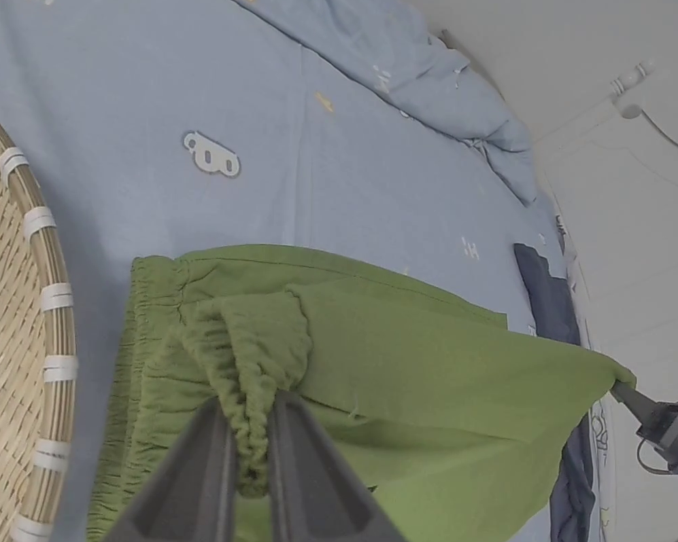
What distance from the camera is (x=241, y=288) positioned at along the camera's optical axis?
21.2 cm

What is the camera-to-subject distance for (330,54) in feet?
1.44

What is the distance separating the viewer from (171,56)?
250 millimetres

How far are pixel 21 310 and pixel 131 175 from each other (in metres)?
0.12

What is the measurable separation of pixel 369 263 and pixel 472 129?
1.722 feet

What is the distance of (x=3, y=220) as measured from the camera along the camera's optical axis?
0.11m

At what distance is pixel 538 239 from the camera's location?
878 millimetres

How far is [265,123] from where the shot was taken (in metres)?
0.31

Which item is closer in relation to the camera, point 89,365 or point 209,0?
point 89,365

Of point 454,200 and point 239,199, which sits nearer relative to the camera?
point 239,199

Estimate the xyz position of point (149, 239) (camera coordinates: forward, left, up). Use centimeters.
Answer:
(19.3, 11.4, 1.7)

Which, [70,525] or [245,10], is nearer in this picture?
[70,525]

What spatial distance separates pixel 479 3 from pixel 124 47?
5.161ft

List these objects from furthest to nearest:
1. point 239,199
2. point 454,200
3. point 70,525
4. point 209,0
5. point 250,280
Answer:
point 454,200 > point 209,0 > point 239,199 > point 250,280 > point 70,525

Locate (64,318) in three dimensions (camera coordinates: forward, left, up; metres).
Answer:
(0.094, 0.088, -0.019)

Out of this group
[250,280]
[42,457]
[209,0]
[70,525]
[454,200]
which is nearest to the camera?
[42,457]

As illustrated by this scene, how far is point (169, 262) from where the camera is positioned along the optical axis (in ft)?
0.58

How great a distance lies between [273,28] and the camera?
38.3 centimetres

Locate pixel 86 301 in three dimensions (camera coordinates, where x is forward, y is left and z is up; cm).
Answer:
(15.6, 13.1, -2.0)

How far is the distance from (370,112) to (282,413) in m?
0.46

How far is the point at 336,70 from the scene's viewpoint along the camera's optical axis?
44.8 cm

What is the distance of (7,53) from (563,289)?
3.389 ft

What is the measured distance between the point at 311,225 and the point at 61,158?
20.0 centimetres
